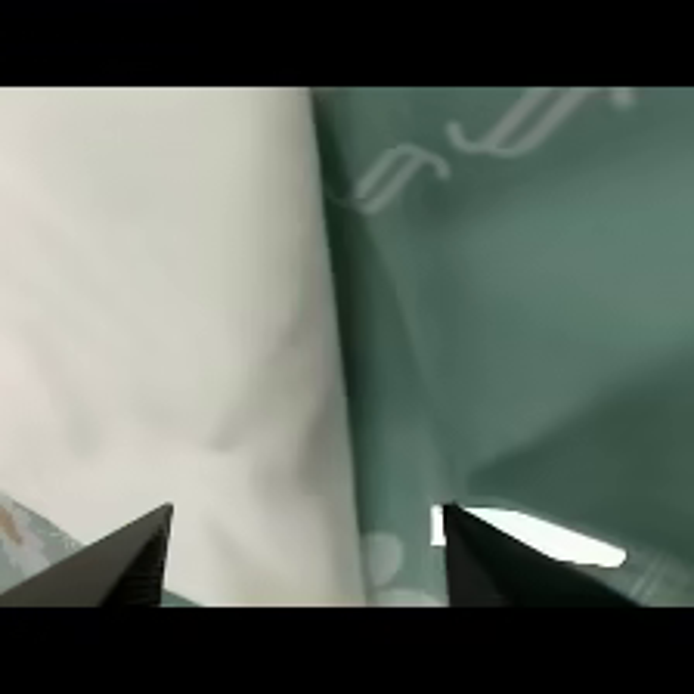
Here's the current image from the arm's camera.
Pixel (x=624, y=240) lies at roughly 12 cm from the camera.
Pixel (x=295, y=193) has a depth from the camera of 16 cm.
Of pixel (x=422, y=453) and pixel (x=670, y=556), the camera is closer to pixel (x=670, y=556).
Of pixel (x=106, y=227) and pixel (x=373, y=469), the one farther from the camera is pixel (x=106, y=227).
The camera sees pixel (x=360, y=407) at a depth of 18 cm.
